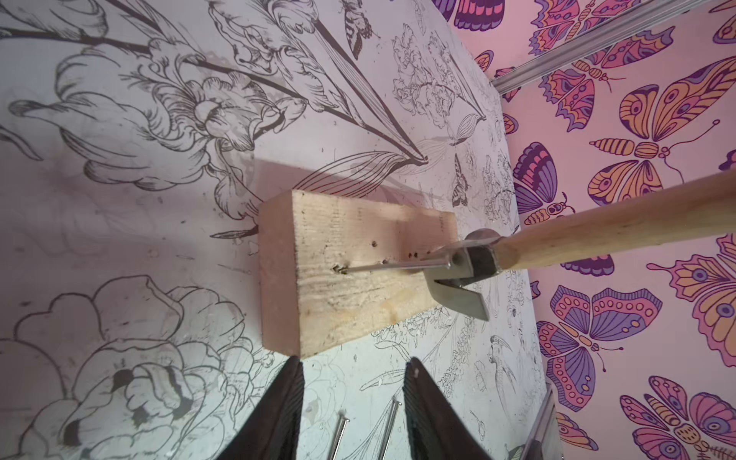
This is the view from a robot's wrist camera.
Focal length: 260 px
> Which object has the greater depth, the surface at <516, 148> or the surface at <445, 380>?
the surface at <516, 148>
> Need depth of the surface at <330, 207> from the camera. A rough figure will do.
approximately 15 cm
> Length of the straight line joining the surface at <623, 42> and the surface at <73, 185>? A rough figure will do.
approximately 91 cm
